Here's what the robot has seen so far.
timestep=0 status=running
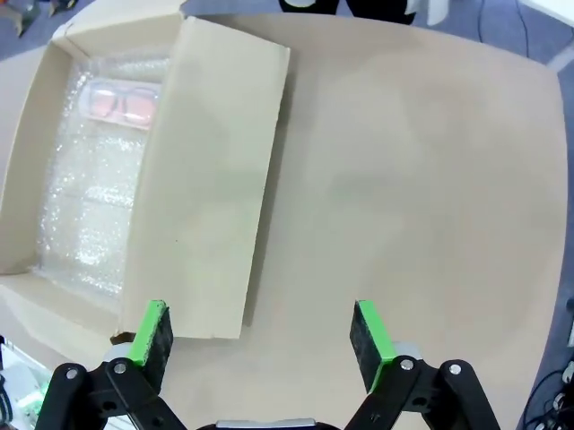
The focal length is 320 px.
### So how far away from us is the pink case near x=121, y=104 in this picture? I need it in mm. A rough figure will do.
374 mm.

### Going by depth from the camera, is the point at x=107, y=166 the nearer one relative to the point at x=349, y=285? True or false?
False.

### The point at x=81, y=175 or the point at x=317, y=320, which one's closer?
The point at x=317, y=320.

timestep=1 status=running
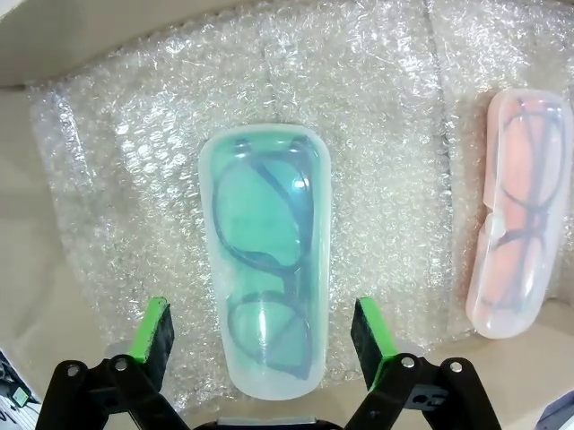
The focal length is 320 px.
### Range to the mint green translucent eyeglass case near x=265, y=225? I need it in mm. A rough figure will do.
152 mm.

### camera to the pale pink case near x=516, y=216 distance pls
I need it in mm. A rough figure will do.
156 mm.

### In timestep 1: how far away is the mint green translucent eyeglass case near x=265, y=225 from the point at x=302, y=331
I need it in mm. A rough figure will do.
69 mm.

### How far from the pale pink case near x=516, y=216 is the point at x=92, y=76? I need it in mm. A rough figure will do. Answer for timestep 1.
249 mm.

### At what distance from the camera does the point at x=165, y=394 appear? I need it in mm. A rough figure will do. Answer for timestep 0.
370 mm.

